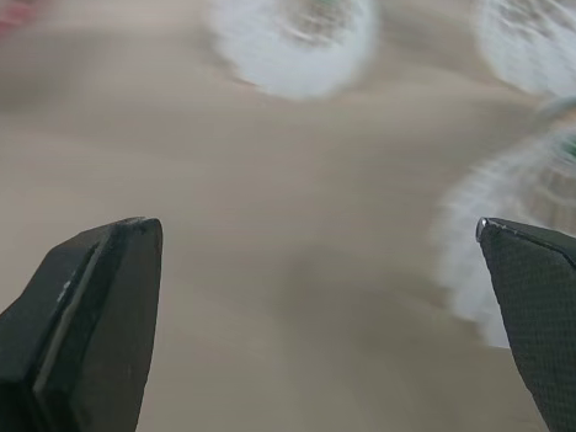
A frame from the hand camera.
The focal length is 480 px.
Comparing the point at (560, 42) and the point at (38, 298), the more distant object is the point at (560, 42).
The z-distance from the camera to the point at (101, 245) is 3.0 inches.
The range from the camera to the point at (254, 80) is 7.8 inches.
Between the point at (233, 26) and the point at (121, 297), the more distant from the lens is the point at (233, 26).
